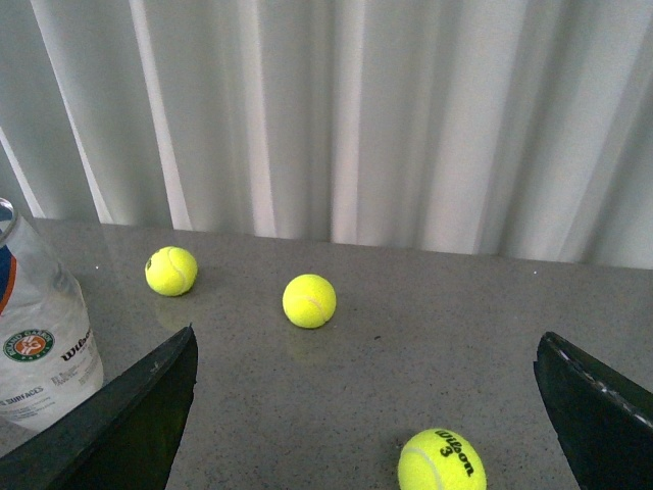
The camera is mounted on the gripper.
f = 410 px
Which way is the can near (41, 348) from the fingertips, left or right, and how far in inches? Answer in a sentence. For the fingers to line up with the can near (41, 348), the hand should shift 8.8 inches to the left.
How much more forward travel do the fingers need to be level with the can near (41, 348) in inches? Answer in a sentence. Moving straight along its axis, the tool tip reaches the level of the can near (41, 348) after 5.8 inches.
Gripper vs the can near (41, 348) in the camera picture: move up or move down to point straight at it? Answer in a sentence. In my own camera frame, to point at the can near (41, 348) I have to go down.
